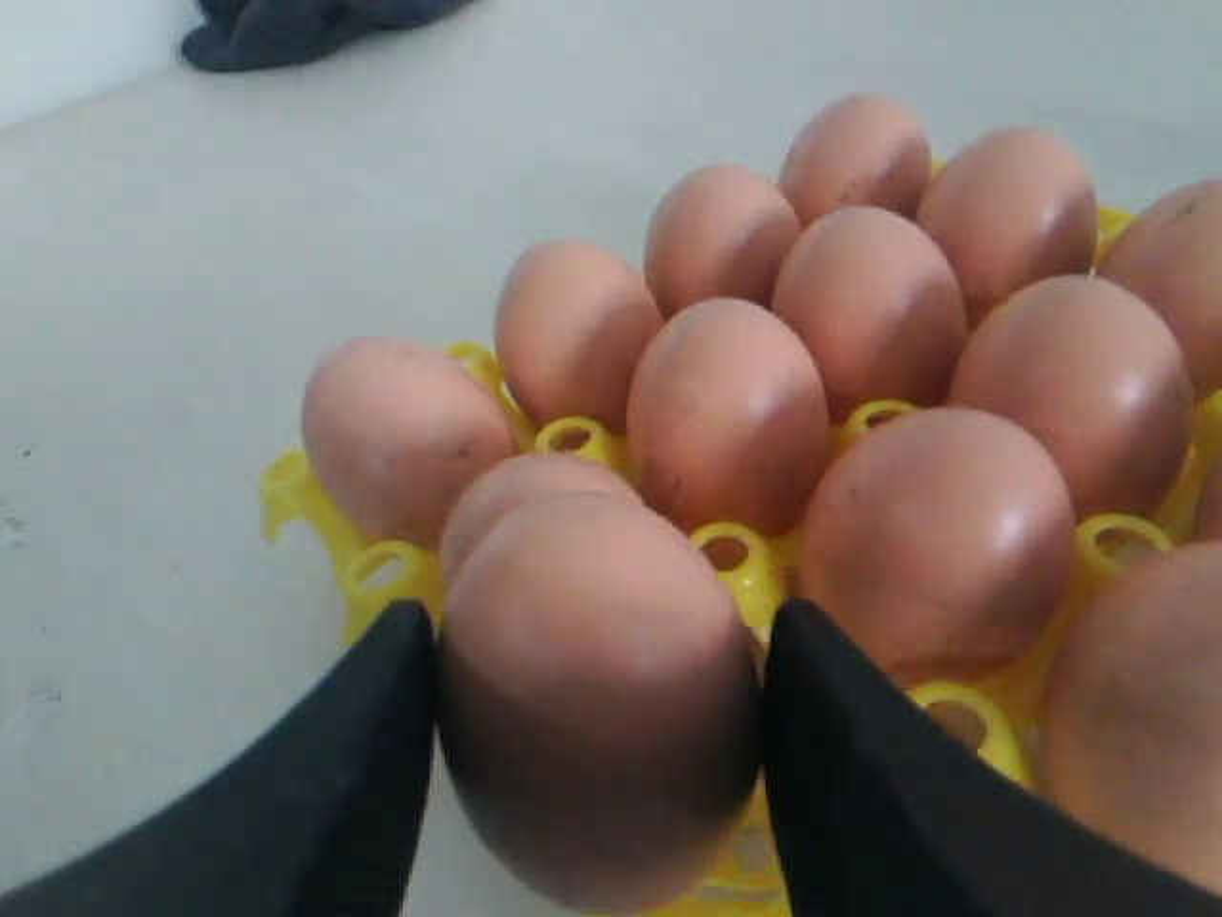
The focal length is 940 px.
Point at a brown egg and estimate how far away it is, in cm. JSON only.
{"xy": [600, 686], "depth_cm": 10.2}
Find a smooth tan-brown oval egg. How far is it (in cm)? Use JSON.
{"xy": [940, 524], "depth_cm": 14.3}
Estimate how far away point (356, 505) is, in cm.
20.6
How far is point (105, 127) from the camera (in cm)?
55.6
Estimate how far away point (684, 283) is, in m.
0.234
